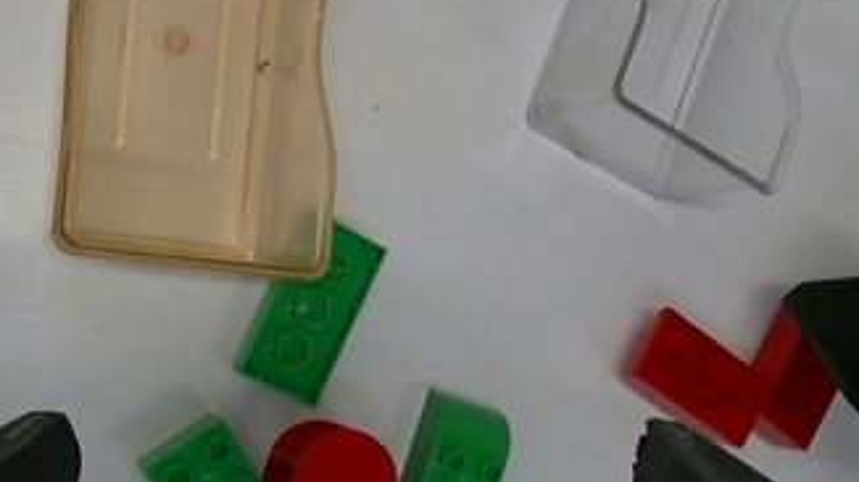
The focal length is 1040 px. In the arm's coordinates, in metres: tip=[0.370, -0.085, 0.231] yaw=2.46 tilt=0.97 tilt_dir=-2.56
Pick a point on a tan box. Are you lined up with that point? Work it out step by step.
Tan box: pixel (196, 17)
Where the gripper would land if lowered straight down: (102, 389)
Error right in the image ~ 0.028 m
Error up in the image ~ 0.129 m
Image right, in the arm's axes = (cos(yaw), sin(yaw)) = (cos(2.46), sin(2.46)) = (-0.777, 0.630)
Image up, in the arm's axes = (-sin(yaw), cos(yaw)) = (-0.630, -0.777)
Move = error right * image right + error up * image up = 0.028 * (-0.777, 0.630) + 0.129 * (-0.630, -0.777) = (-0.103, -0.083) m
New position = tip + move = (0.370, -0.085) + (-0.103, -0.083) = (0.267, -0.168) m
Distance to move = sqrt((-0.103)**2 + (-0.083)**2) = 0.132 m
Lined up (within 0.02 m)? 0.132 >= 0.02, so no
